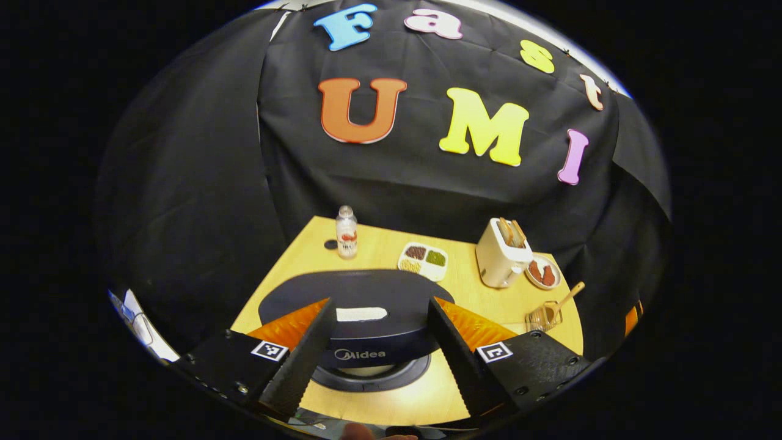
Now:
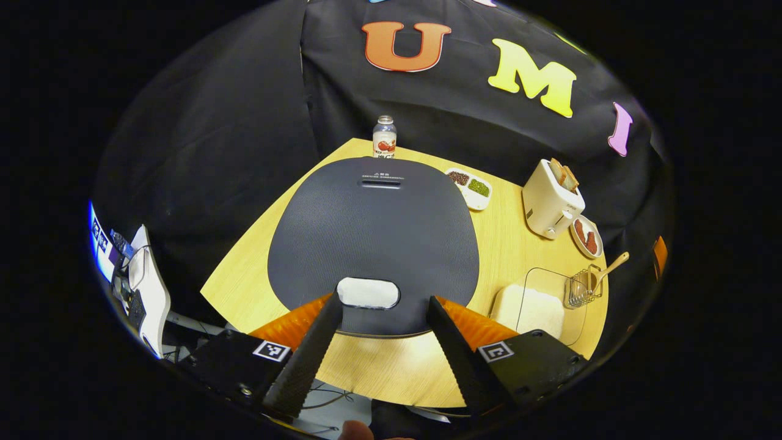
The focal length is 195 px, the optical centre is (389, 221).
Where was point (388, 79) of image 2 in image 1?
[344, 151]
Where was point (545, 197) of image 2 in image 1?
[495, 258]
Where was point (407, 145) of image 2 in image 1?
[367, 221]
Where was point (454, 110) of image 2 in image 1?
[406, 182]
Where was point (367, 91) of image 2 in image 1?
[324, 167]
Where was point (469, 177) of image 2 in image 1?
[426, 249]
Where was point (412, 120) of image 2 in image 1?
[368, 195]
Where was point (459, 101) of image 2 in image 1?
[411, 172]
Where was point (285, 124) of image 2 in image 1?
[249, 200]
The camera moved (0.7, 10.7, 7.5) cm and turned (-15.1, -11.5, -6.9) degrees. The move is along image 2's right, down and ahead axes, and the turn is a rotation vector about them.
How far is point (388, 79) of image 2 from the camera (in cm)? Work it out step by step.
Same point in image 1: (344, 151)
Lens distortion: too large to triangulate
Depth by eye ≈ 50.9 cm
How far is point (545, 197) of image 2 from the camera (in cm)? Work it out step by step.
Same point in image 1: (495, 258)
Lens distortion: too large to triangulate
Depth by eye ≈ 35.8 cm
